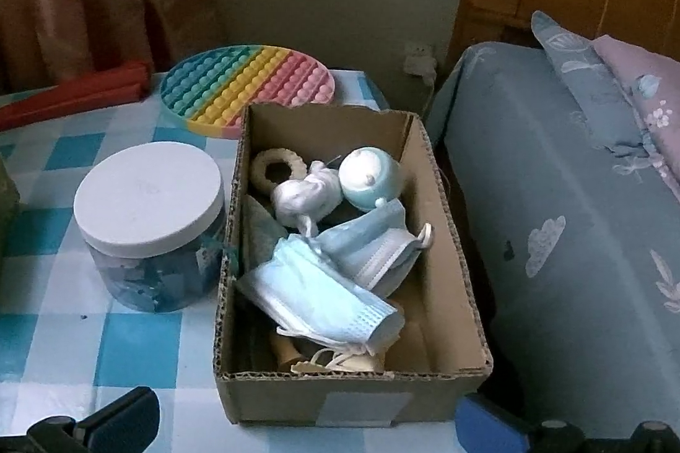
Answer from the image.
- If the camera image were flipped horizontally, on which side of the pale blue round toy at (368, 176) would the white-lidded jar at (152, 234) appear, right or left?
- right
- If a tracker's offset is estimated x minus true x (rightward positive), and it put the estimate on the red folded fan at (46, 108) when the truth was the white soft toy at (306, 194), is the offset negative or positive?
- negative
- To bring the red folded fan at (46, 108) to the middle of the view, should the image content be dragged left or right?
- right
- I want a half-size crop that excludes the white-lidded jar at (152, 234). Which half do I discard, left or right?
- left
